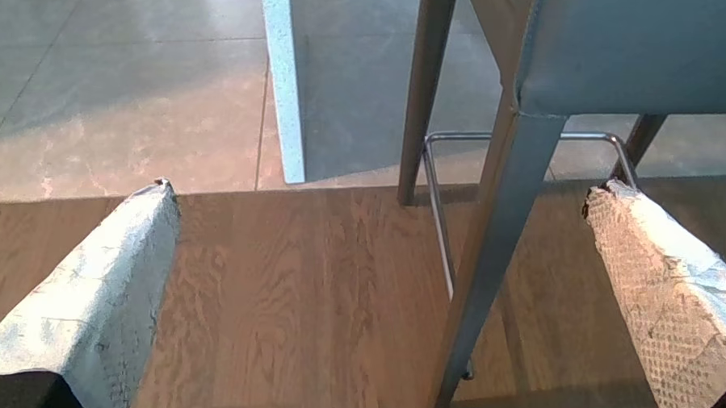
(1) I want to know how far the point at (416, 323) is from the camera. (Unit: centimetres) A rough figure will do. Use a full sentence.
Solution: From the lens, the point at (416, 323) is about 83 centimetres away.
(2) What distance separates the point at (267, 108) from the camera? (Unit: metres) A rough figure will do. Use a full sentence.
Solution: From where the picture was taken, the point at (267, 108) is about 1.20 metres away.
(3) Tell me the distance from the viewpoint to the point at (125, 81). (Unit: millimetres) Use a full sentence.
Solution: Along the camera's viewing axis, the point at (125, 81) is 1253 millimetres out.
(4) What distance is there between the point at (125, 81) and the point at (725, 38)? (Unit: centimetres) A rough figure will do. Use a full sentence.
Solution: Going straight from the point at (125, 81) to the point at (725, 38) covers 124 centimetres.
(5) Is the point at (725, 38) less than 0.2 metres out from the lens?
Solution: No
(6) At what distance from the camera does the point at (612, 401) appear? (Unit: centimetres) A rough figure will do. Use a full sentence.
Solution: The depth of the point at (612, 401) is 75 centimetres.
